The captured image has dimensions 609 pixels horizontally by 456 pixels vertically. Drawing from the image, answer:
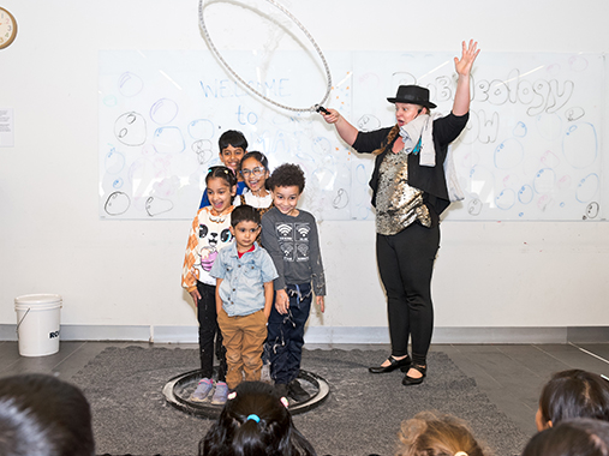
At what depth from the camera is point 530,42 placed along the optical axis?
3.70 metres

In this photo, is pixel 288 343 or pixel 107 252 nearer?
pixel 288 343

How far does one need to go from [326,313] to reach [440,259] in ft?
2.89

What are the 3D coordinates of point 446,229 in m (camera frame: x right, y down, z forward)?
(0.98, 0.01, 3.73)

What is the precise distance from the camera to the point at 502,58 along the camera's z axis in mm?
3677

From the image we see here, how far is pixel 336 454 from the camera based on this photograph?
2040 millimetres

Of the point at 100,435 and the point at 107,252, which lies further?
the point at 107,252

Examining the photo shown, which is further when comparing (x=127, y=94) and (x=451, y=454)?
(x=127, y=94)

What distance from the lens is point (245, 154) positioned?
2704 millimetres

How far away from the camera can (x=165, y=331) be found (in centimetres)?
362

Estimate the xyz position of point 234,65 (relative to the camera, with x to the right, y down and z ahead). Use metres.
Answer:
(-0.48, -1.11, 3.54)

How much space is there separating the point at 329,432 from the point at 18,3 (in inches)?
133

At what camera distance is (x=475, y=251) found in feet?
12.3

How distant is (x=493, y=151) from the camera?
371 cm

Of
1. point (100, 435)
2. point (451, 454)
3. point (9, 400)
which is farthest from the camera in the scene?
point (100, 435)

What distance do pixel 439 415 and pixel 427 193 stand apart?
113 cm

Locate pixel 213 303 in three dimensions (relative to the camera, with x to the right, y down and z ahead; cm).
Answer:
(-44, 36, 253)

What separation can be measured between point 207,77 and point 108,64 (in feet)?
2.24

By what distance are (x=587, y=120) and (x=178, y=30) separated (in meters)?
2.90

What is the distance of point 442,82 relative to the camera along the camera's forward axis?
3.64 meters

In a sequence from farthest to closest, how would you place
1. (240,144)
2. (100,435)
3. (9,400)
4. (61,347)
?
(61,347), (240,144), (100,435), (9,400)

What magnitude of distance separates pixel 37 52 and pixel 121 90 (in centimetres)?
64

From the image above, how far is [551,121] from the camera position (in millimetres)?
3734
